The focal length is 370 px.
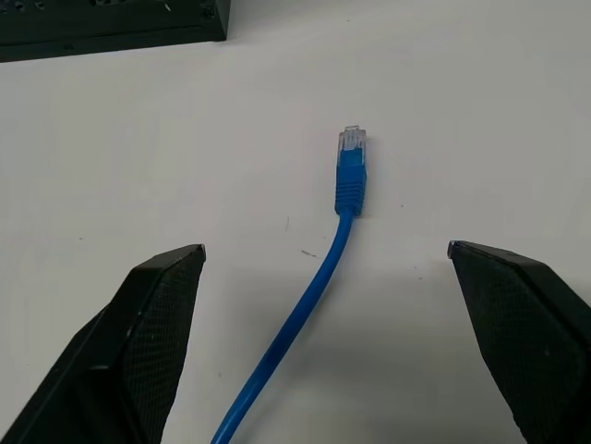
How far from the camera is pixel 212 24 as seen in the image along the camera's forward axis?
20.9cm

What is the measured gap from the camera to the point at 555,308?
0.063m

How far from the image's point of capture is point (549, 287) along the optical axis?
6.8 cm

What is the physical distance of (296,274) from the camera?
13.5 centimetres

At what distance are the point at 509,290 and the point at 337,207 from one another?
0.072m

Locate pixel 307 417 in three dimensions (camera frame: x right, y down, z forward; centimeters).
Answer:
(0.5, 5.9, 11.0)

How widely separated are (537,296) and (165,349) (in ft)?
0.235

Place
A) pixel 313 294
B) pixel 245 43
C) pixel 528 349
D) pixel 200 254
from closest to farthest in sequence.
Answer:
pixel 528 349
pixel 200 254
pixel 313 294
pixel 245 43

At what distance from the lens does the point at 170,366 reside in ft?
0.247

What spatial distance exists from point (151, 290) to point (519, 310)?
0.072 meters

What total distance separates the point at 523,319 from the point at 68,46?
0.270 m

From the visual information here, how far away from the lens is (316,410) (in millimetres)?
110

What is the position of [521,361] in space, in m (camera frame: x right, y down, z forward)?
(0.045, 0.027, 0.071)

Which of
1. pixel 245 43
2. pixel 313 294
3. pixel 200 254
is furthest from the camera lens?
pixel 245 43

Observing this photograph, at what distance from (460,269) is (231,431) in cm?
7.8

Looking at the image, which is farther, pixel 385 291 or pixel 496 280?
pixel 385 291

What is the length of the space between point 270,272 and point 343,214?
3.5 centimetres

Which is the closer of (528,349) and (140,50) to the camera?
(528,349)

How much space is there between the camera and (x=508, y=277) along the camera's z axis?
74 mm

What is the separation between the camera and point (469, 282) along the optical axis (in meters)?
0.092

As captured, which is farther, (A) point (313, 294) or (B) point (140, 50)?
(B) point (140, 50)

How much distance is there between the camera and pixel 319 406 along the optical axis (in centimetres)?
11.1

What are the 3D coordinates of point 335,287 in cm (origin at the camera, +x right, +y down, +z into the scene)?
(1.6, 2.4, 13.1)
